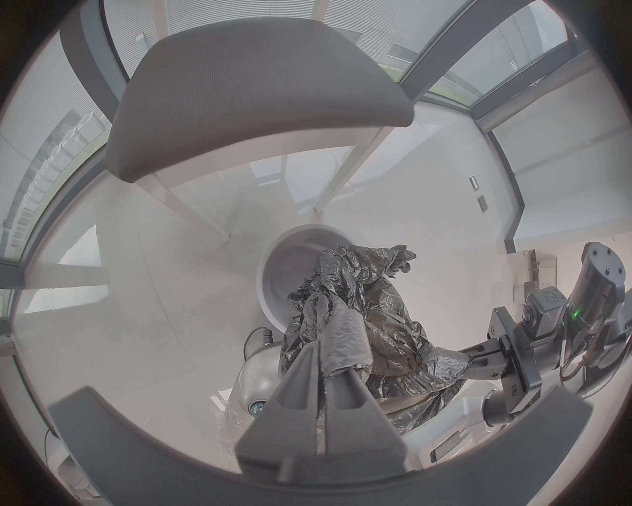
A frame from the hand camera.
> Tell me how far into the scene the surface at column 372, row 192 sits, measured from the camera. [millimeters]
About 657 millimeters from the camera.
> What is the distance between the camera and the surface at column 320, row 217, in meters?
Its depth is about 0.587 meters.
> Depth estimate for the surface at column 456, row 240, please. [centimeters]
Estimated at 76.1 centimeters.
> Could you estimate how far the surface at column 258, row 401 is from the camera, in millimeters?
Maybe 245 millimeters.
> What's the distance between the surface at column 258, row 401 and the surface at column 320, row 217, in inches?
Approximately 21.3 inches.
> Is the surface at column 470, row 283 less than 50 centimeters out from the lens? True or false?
false
